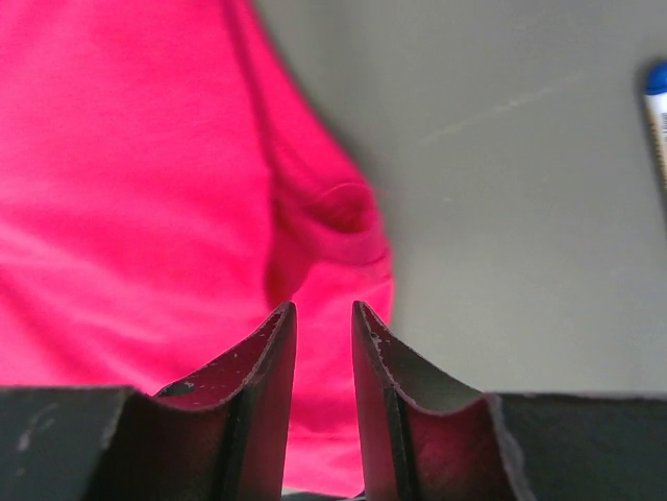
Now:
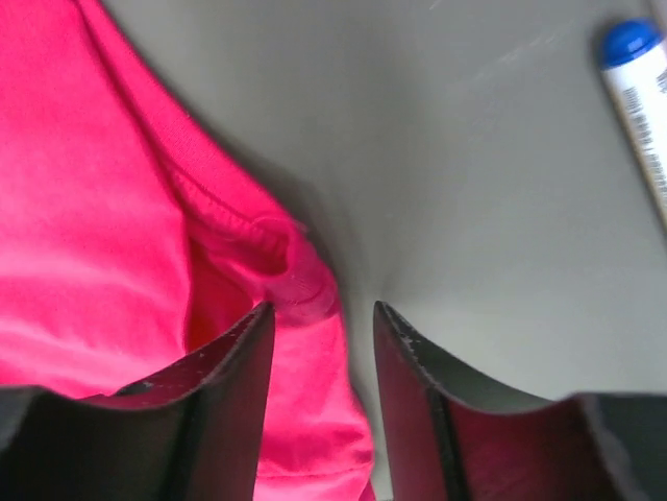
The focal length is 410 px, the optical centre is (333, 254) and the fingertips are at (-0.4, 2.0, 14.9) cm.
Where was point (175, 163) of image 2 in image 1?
[277, 130]
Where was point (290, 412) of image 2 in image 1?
[322, 377]
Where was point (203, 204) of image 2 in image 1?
[291, 168]
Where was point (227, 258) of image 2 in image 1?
[303, 218]
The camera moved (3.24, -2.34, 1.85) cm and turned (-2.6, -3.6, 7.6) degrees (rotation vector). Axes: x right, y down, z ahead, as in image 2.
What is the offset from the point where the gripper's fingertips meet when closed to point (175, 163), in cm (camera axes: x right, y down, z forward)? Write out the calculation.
Match in image 1: (277, 130)
Lens distortion: small
With the camera's turn undone = (277, 130) rotated by (2.6, 3.6, -7.6) degrees = (285, 117)
Shift in x = 285 − 175 = 110 px
Pixels from centre = 285 − 333 = -48 px
Depth = (focal length × move right − pixels from centre × move ahead) / shift = (410 × 3.24 − (-48) × 1.85) / 110 = (1328.4 − (-88.8)) / 110 = 1417.2 / 110 = 12.9 cm
Right of the camera = (x − centre x) × depth / focal length = (175 − 333) × 12.9 / 410 = -5.0 cm
Down from the camera = (y − centre y) × depth / focal length = (163 − 254) × 12.9 / 410 = -2.9 cm
From the fingertips = (right, down, depth) − fingertips = (-5.0, -2.9, 12.9) − (-0.4, 2.0, 14.9) = (-4.6, -4.9, -2.0) cm
Between the fingers? no
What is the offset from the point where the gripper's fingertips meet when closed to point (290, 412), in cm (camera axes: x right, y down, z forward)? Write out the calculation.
Match in image 1: (322, 377)
Lens distortion: small
With the camera's turn undone = (322, 377) rotated by (2.6, 3.6, -7.6) degrees = (363, 356)
Shift in x = 363 − 290 = 73 px
Pixels from centre = 363 − 333 = 30 px
Depth = (focal length × move right − pixels from centre × move ahead) / shift = (410 × 3.24 − 30 × 1.85) / 73 = (1328.4 − 55.5) / 73 = 1272.9 / 73 = 17.4 cm
Right of the camera = (x − centre x) × depth / focal length = (290 − 333) × 17.4 / 410 = -1.8 cm
Down from the camera = (y − centre y) × depth / focal length = (412 − 254) × 17.4 / 410 = 6.7 cm
From the fingertips = (right, down, depth) − fingertips = (-1.8, 6.7, 17.4) − (-0.4, 2.0, 14.9) = (-1.4, 4.7, 2.5) cm
Between the fingers? no
